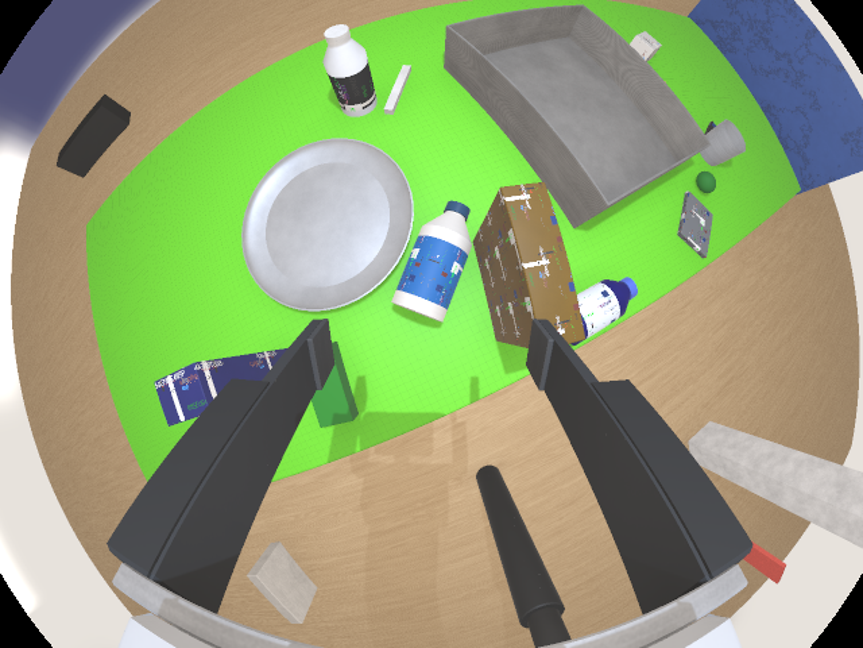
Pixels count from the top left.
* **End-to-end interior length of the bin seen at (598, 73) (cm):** 33.7
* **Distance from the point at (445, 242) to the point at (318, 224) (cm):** 18.3
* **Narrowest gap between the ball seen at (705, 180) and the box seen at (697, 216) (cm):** 2.7
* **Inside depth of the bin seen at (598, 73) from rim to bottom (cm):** 9.3
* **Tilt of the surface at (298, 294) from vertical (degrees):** 68
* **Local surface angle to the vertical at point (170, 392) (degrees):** 90
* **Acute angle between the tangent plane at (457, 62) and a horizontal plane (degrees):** 90
